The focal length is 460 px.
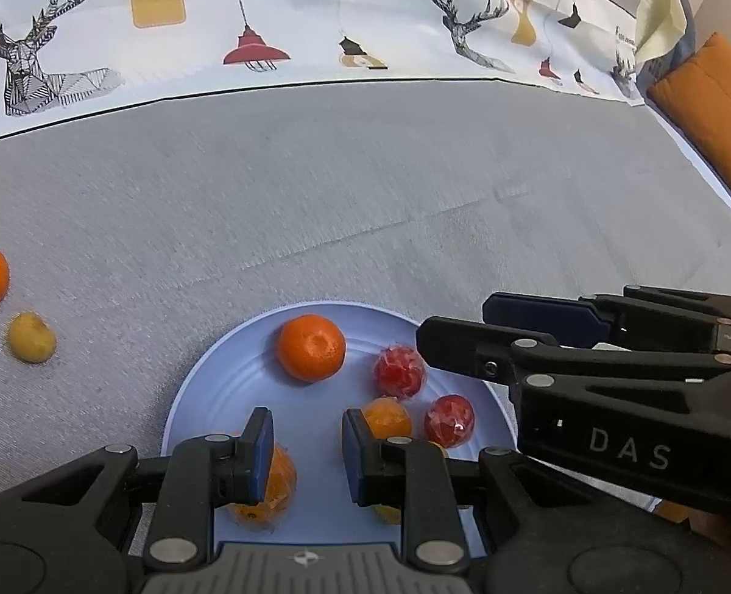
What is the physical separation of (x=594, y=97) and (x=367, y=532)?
3.169ft

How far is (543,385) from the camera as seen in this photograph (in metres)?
0.104

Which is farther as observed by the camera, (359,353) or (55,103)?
(55,103)

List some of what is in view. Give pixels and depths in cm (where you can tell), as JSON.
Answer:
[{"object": "orange cushion", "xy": [725, 122]}, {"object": "small yellow fruit", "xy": [31, 337], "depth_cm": 19.5}, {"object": "grey cloth", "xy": [323, 220], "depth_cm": 34.5}, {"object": "wrapped orange fruit", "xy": [387, 418], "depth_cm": 23.1}, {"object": "pale blue plate", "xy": [214, 390], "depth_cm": 22.6}, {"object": "bare tangerine", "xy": [311, 348], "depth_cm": 24.6}]

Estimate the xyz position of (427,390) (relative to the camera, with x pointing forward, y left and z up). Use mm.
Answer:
(280, -40, -59)

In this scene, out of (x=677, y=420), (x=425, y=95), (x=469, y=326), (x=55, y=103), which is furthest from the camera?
(x=425, y=95)

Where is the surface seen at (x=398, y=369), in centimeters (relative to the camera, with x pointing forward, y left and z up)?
(26.2, -2.0, -4.2)

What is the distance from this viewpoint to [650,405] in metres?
0.092

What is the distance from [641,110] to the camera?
941 mm

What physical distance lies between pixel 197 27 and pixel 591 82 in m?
0.869

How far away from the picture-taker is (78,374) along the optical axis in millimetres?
215

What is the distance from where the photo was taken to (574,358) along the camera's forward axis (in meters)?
0.116

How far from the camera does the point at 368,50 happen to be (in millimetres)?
538

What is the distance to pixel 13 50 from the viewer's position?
0.307 meters

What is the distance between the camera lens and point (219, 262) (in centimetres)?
29.3

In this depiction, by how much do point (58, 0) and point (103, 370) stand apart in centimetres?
40.3

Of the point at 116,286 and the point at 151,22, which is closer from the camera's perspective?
the point at 116,286

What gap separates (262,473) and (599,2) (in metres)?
1.108
